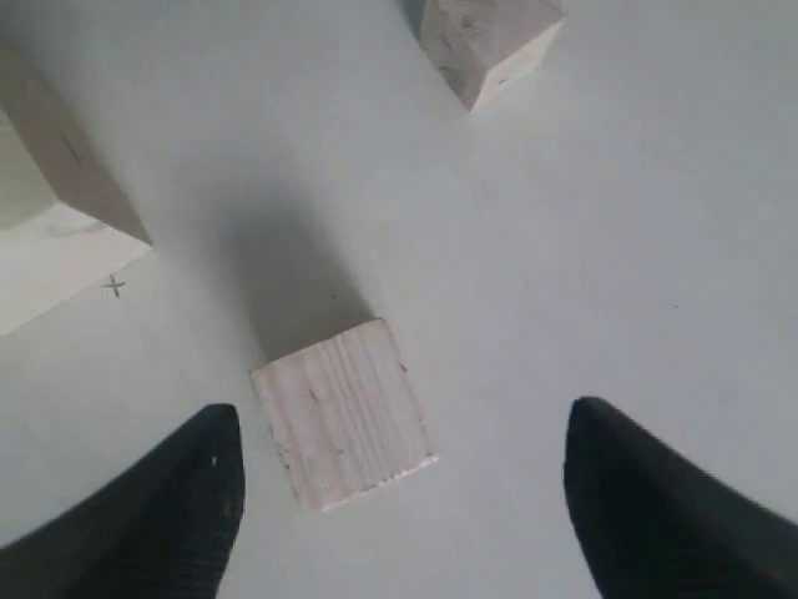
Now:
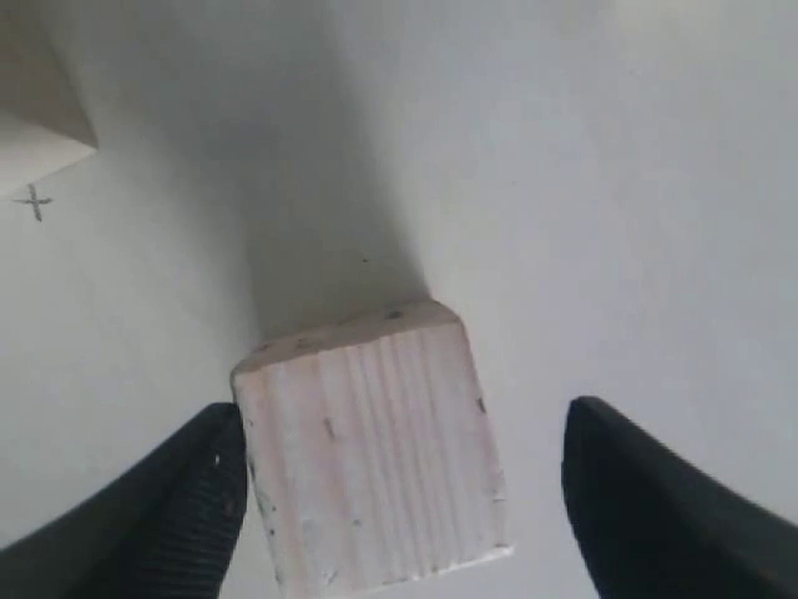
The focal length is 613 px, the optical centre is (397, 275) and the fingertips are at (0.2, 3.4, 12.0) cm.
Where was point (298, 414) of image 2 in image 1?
[293, 389]
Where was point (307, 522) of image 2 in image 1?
[308, 456]
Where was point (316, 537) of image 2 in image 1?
[315, 465]
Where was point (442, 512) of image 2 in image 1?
[390, 438]
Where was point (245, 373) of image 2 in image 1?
[257, 370]
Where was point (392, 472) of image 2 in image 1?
[356, 417]
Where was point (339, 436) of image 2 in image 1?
[320, 400]
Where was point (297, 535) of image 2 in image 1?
[303, 465]
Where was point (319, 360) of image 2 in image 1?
[301, 354]
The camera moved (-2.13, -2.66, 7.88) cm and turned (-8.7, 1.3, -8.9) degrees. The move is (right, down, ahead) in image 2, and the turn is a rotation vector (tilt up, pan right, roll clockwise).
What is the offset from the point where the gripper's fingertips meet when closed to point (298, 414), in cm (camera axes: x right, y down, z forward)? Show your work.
Same point in image 1: (293, 389)
Lens distortion: small
Corrected for the turn = (293, 389) rotated by (8.7, -1.3, 8.9) degrees = (271, 277)
Shift in y = 277 - 414 = -137 px
Pixels from centre = 277 - 275 = 2 px
Depth = (focal length × move down - pixels from centre × move ahead) / shift = (613 × (-2.66) - 2 × 7.88) / (-137) = (-1630.58 - 15.76) / (-137) = -1646.34 / (-137) = 12.0 cm
Right of the camera = (x - centre x) × depth / focal length = (298 - 397) × 12.0 / 613 = -1.9 cm
Down from the camera = (y - centre y) × depth / focal length = (414 - 275) × 12.0 / 613 = 2.7 cm
From the fingertips = (right, down, depth) - fingertips = (-1.9, 2.7, 12.0) - (0.2, 3.4, 12.0) = (-2.1, -0.7, 0.0) cm
Would the fingertips close on that exact spot? maybe
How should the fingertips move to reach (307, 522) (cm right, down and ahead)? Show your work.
Same point in image 1: (308, 456)
Lens distortion: small
Corrected for the turn = (308, 456) rotated by (8.7, -1.3, 8.9) degrees = (278, 343)
Shift in y = 343 - 522 = -179 px
Pixels from centre = 343 - 275 = 68 px
Depth = (focal length × move down - pixels from centre × move ahead) / shift = (613 × (-2.66) - 68 × 7.88) / (-179) = (-1630.58 - 535.84) / (-179) = -2166.42 / (-179) = 12.1 cm
Right of the camera = (x - centre x) × depth / focal length = (307 - 397) × 12.1 / 613 = -1.8 cm
Down from the camera = (y - centre y) × depth / focal length = (522 - 275) × 12.1 / 613 = 4.9 cm
From the fingertips = (right, down, depth) - fingertips = (-1.8, 4.9, 12.1) - (0.2, 3.4, 12.0) = (-2.0, 1.5, 0.1) cm
Would the fingertips close on that exact spot? maybe
